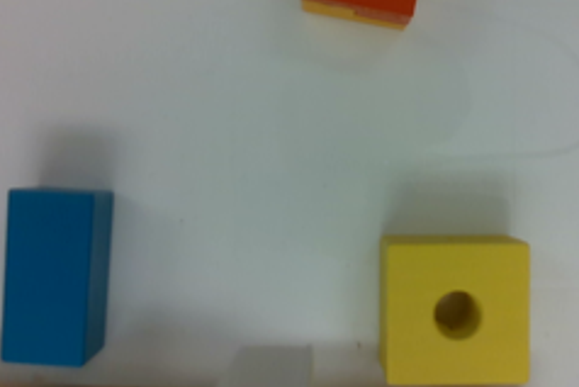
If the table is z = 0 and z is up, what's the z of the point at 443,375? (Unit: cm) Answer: It's 2.9 centimetres up.
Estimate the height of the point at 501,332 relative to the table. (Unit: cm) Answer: It's 2.9 centimetres up.
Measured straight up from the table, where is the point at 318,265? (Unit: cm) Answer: It's 0.0 centimetres up.
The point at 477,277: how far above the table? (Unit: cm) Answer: Its height is 2.9 centimetres.
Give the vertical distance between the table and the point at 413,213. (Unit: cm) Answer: Its height is 0.0 centimetres.
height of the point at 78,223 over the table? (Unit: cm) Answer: Its height is 2.8 centimetres.
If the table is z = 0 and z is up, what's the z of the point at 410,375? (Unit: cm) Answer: It's 2.9 centimetres up.
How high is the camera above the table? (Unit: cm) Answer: It's 28.9 centimetres up.
